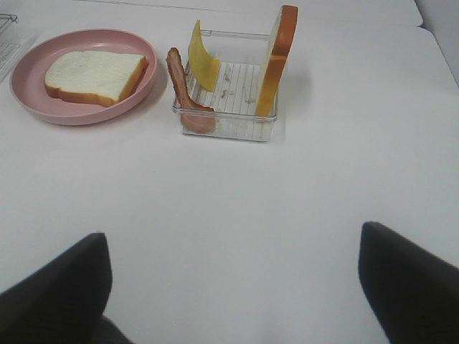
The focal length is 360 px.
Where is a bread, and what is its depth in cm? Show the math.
Position in the image: (91, 77)
Edges: (45, 73), (137, 81)
Apparent size = sqrt((137 - 45)**2 + (81 - 73)**2) = 92 px
Real size ~ 13.0 cm
Depth = focal length * real size / apparent size = 360 * 13.0 / 92 = 50.9 cm
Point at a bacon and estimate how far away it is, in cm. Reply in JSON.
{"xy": [201, 125], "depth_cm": 46.5}
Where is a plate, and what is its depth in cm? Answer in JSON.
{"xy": [27, 75], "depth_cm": 53.5}
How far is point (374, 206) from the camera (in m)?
0.417
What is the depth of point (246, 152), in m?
0.467
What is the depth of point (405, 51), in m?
0.614
